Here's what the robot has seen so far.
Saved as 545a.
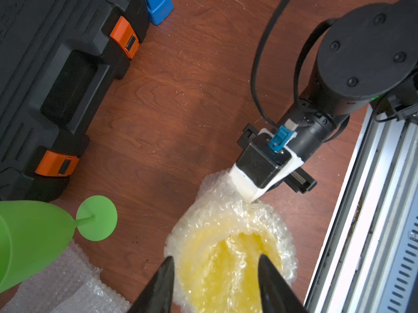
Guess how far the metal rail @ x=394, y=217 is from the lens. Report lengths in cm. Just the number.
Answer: 27.4
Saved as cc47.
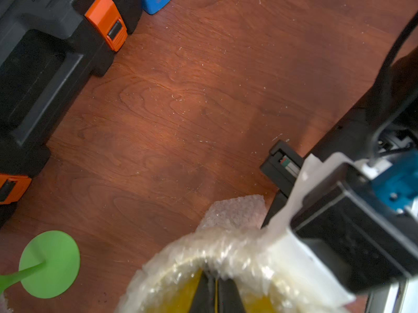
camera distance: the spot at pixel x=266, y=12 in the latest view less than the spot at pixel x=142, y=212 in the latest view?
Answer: No.
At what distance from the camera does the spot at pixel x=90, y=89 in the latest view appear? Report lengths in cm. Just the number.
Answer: 26.1
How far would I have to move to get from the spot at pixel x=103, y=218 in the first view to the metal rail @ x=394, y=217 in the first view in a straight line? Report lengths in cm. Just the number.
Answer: 50.1
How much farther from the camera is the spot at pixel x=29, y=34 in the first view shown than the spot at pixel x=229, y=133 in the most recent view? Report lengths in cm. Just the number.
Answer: 4.2
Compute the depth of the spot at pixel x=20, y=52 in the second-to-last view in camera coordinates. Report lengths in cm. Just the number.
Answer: 28.3
